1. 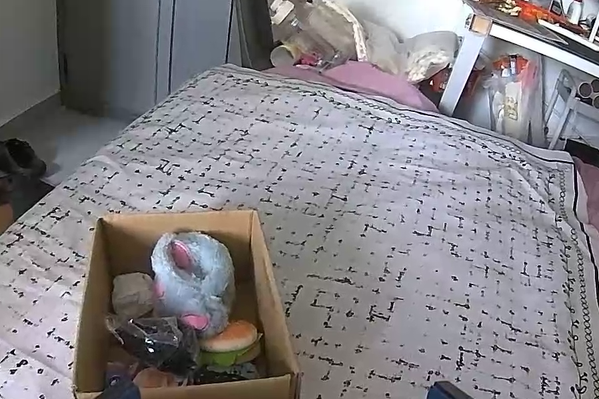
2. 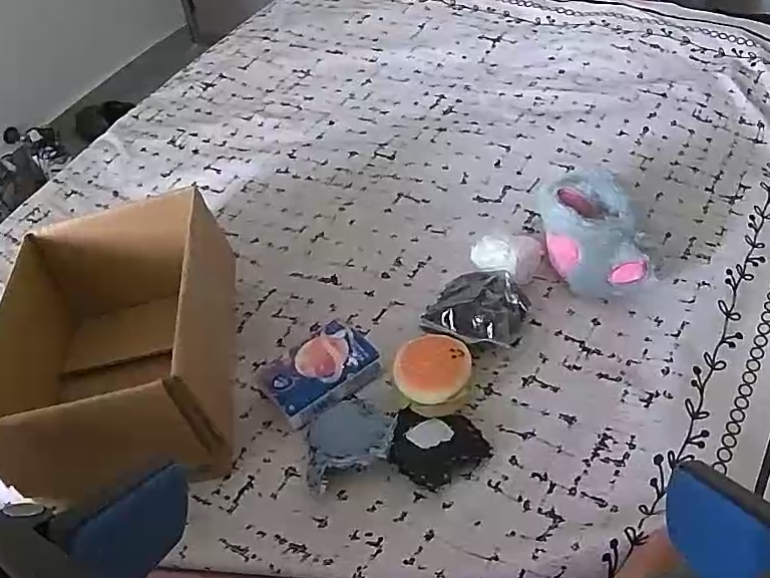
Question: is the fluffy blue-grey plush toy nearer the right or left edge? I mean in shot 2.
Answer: right

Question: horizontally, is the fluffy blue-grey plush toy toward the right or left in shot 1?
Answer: left

